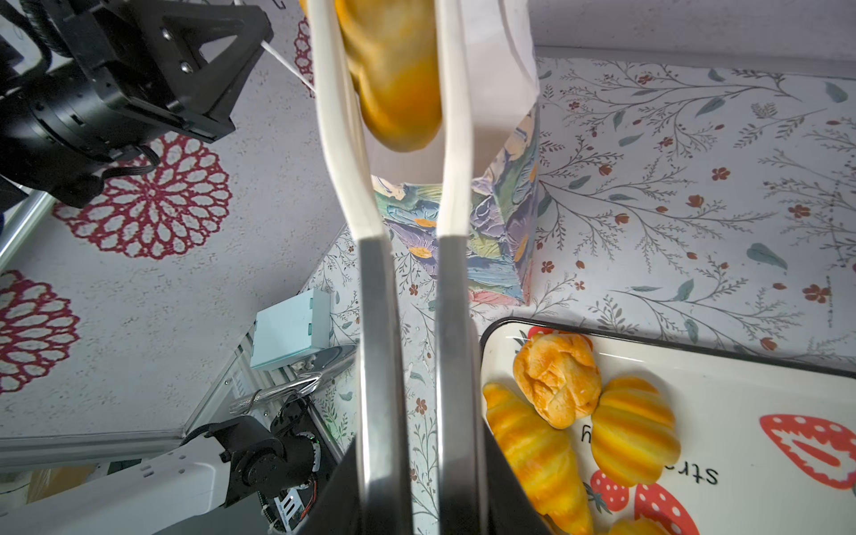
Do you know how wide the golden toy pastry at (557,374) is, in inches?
3.1
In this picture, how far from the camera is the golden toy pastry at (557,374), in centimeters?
31.3
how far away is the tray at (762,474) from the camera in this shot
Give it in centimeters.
25.2
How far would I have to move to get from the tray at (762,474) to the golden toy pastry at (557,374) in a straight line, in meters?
0.169
